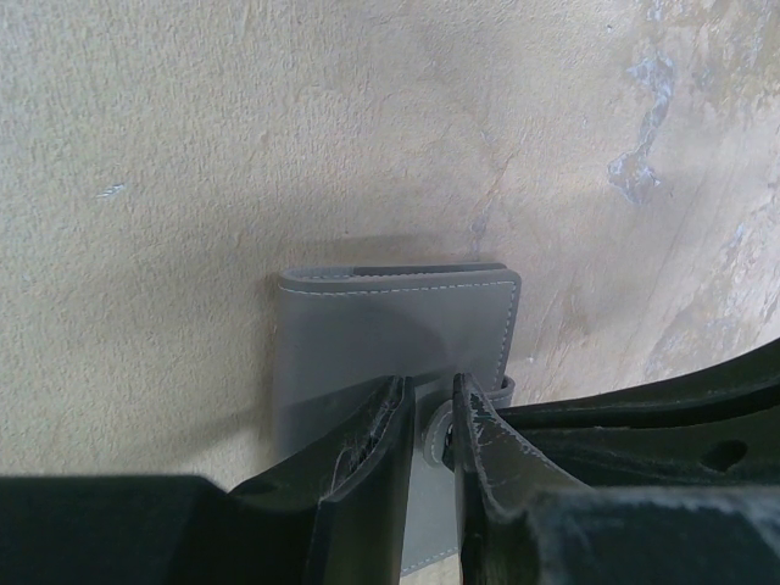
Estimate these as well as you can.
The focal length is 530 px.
Input: Is the wallet less than 4 centimeters away from the gripper tips or not?
Output: yes
